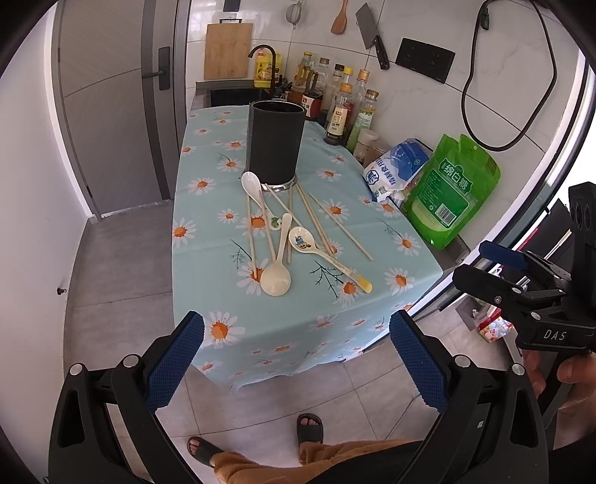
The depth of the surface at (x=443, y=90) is 34.0 cm.
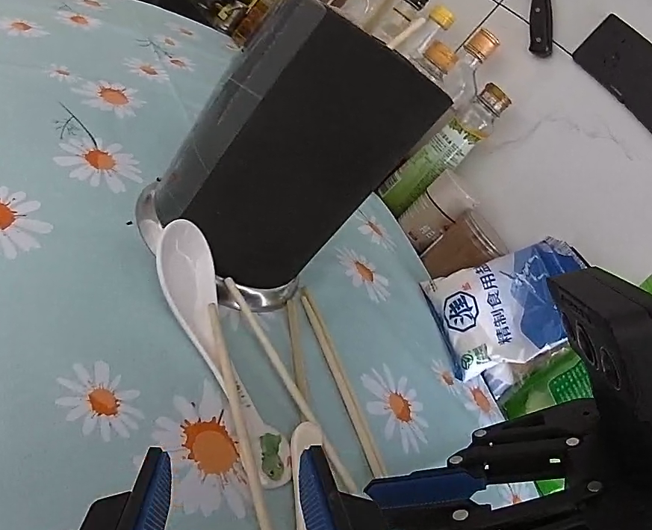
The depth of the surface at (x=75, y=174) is 25.1 cm.
